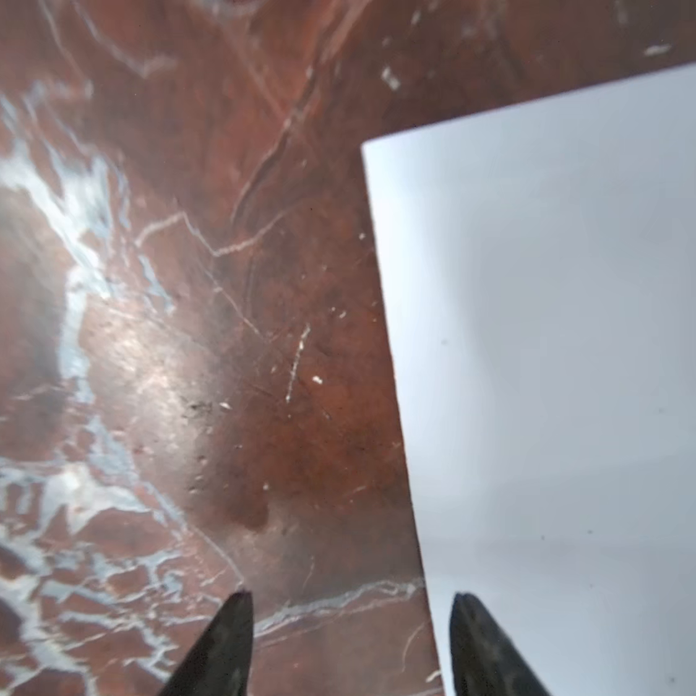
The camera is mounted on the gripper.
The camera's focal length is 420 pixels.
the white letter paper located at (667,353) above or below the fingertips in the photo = above
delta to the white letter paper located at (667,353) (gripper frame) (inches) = 3.4 to the right; 1.7 up; 1.6 forward
